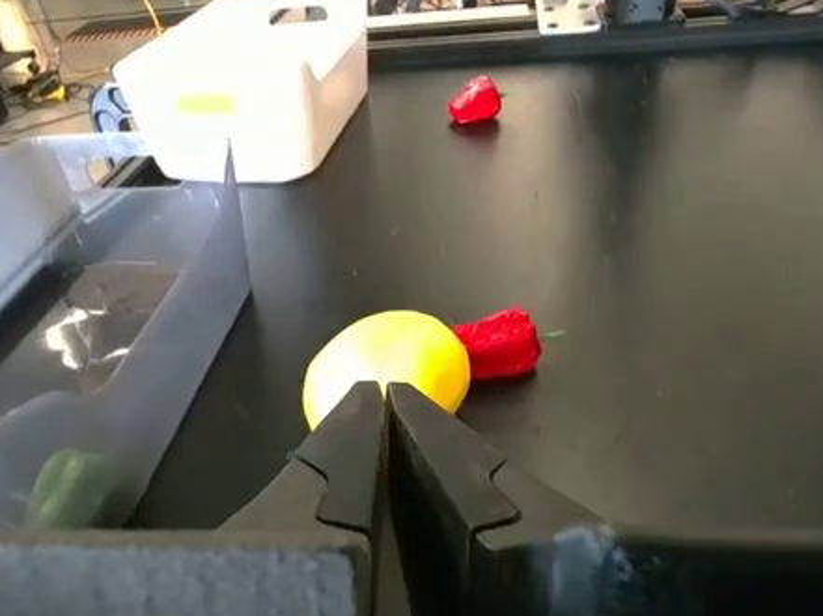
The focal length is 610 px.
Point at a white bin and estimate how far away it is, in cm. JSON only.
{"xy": [239, 79], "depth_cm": 36.7}
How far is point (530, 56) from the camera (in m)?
0.524
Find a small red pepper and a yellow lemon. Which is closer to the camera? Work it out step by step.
Small red pepper: at (474, 105), depth ≈ 43.2 cm
Yellow lemon: at (396, 348), depth ≈ 20.5 cm
Depths: 20.5 < 43.2
Answer: yellow lemon
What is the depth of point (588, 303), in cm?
27.6
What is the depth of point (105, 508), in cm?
20.9
